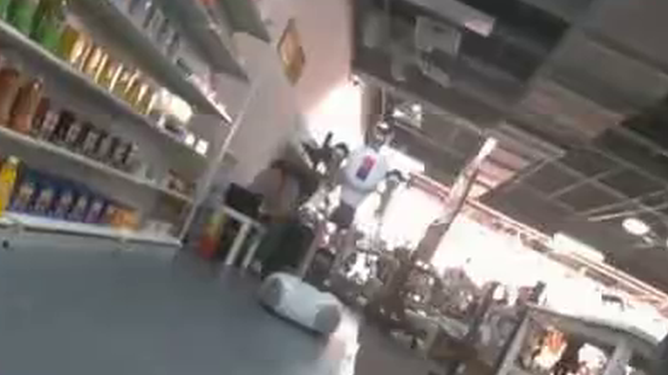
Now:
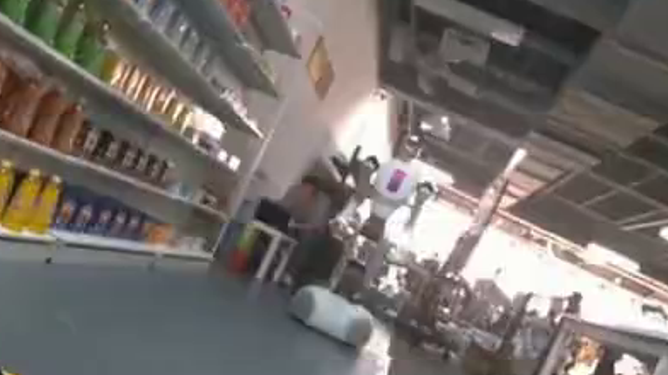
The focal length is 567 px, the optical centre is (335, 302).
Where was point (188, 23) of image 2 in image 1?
[152, 1]
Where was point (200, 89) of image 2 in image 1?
[165, 70]
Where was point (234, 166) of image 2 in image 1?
[201, 150]
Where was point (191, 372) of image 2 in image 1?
[152, 359]
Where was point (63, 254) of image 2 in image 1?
[22, 238]
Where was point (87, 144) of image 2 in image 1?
[46, 124]
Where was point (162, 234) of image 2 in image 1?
[127, 219]
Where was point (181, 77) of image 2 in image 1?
[145, 57]
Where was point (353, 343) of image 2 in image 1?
[321, 330]
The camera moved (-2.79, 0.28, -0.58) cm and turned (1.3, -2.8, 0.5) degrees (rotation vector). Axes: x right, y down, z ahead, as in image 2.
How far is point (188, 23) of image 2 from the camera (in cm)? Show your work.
Same point in image 1: (152, 1)
Lens distortion: small
Without the rotation = (152, 1) rotated by (-1.3, 2.8, -0.5) degrees = (182, 23)
Shift in x = 182 − 188 = -6 px, too small to triangulate
Depth by eye ≈ 278.9 cm
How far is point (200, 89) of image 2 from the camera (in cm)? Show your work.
Same point in image 1: (165, 70)
Lens distortion: small
Without the rotation = (165, 70) rotated by (-1.3, 2.8, -0.5) degrees = (194, 89)
Shift in x = 194 − 200 = -6 px, too small to triangulate
Depth by eye ≈ 316.5 cm
